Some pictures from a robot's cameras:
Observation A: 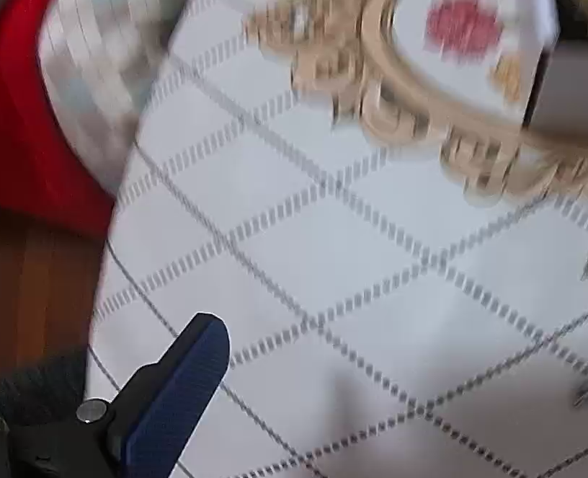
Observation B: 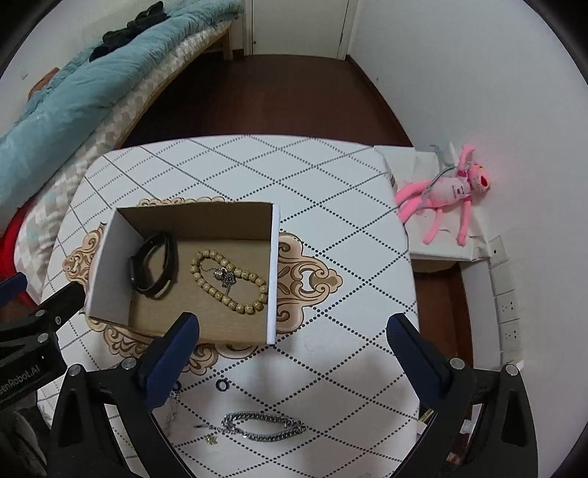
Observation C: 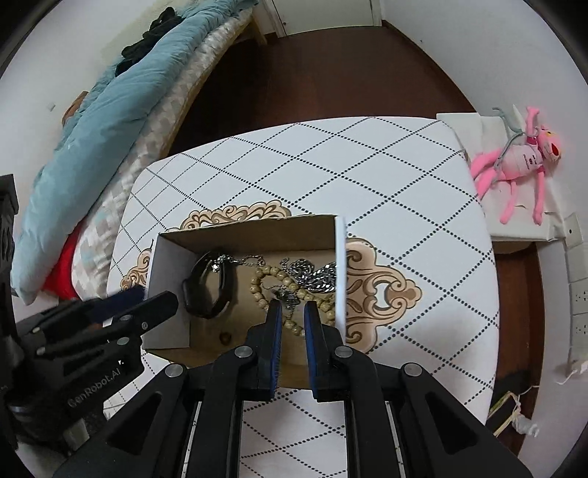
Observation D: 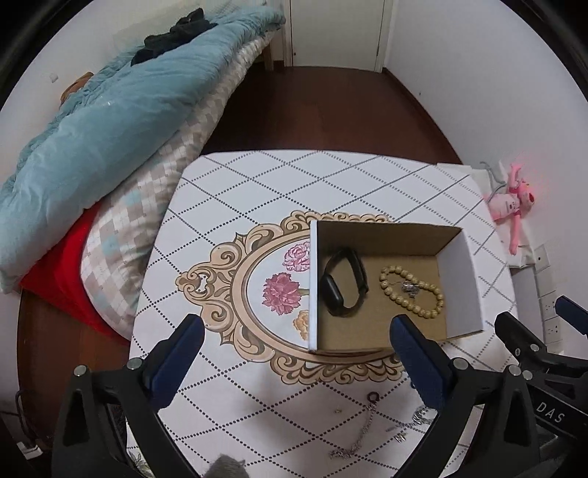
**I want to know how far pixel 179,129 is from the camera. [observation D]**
39.5 cm

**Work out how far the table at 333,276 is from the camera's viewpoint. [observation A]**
20.9 cm

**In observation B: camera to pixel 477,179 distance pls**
47.3 cm

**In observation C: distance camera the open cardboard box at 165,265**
20.8 cm

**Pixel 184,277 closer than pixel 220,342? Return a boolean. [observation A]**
false

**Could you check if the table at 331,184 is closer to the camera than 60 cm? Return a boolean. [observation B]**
true

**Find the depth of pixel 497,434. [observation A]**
16.8 cm

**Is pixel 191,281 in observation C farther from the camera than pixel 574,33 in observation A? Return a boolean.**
true

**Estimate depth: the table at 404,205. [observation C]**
21.5 cm

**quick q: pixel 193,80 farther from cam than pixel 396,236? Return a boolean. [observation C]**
true

